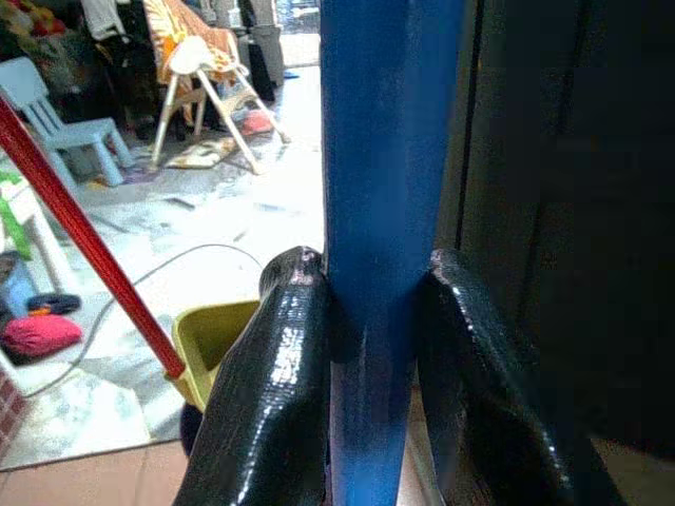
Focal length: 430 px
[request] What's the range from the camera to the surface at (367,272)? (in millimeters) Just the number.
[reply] 77
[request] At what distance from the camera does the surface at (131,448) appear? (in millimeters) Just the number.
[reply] 955
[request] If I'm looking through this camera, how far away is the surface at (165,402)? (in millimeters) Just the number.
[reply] 1052
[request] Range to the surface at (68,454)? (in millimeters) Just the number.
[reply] 952
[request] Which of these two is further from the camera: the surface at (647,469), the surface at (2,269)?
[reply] surface at (2,269)
